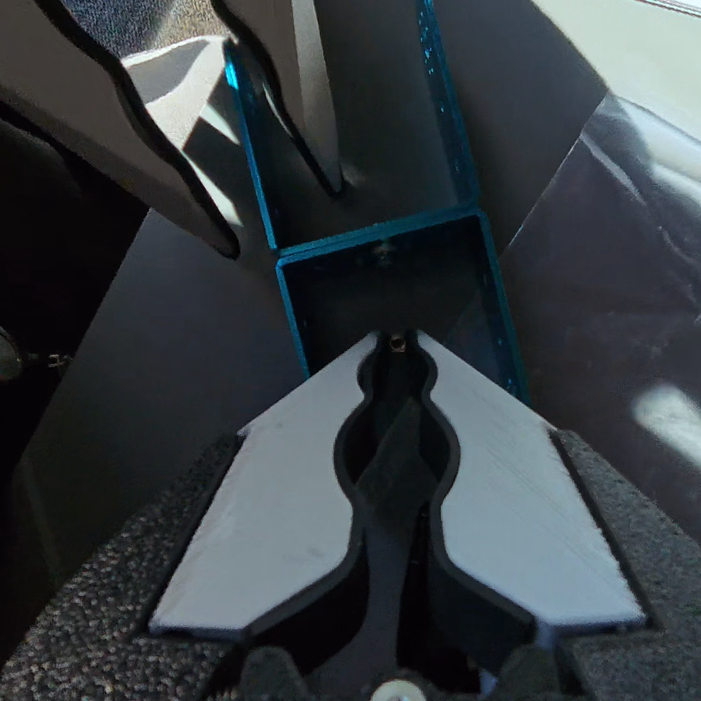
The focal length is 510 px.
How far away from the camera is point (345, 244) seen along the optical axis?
0.440ft

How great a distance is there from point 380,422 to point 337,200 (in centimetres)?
6.9

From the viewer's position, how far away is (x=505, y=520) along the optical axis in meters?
0.073

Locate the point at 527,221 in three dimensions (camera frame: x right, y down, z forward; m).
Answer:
(0.055, -0.039, 0.153)

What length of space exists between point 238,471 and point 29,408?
0.419ft

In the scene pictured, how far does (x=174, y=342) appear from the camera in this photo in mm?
166

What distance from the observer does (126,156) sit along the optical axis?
5.09 inches

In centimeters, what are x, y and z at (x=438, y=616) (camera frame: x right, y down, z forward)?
(1.4, 4.1, 7.3)

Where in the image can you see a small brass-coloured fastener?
[397, 342]

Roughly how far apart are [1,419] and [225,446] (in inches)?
4.69

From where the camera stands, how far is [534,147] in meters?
0.154

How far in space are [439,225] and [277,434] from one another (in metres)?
0.071

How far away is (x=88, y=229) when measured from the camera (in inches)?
9.07

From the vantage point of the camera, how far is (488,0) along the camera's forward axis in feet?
0.522

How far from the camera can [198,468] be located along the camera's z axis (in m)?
0.089
